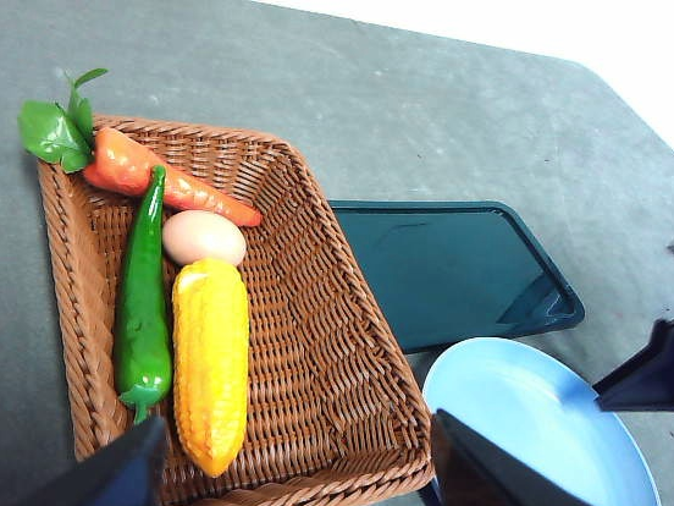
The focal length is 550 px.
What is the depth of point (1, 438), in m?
0.308
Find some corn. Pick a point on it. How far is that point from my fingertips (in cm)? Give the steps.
Where the fingertips would meet: at (304, 427), depth ~ 12.3 cm
Corn: at (208, 359), depth ~ 31.8 cm
Forward = object depth - fingertip depth = 31.8 - 12.3 = 19.5 cm
Right of the fingertips ~ -5.4 cm
Down from the fingertips ~ 0.8 cm
Distance = sqrt(forward**2 + right**2 + down**2) = sqrt(19.5**2 + (-5.4)**2 + 0.8**2) = 20.2 cm
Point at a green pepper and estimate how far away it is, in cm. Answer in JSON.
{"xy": [142, 307], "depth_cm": 34.2}
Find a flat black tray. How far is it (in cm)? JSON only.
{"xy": [449, 270], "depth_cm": 53.8}
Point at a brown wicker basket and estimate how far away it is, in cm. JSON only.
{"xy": [376, 446], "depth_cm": 34.7}
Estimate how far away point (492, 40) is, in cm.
95.5
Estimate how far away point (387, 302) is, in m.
0.479
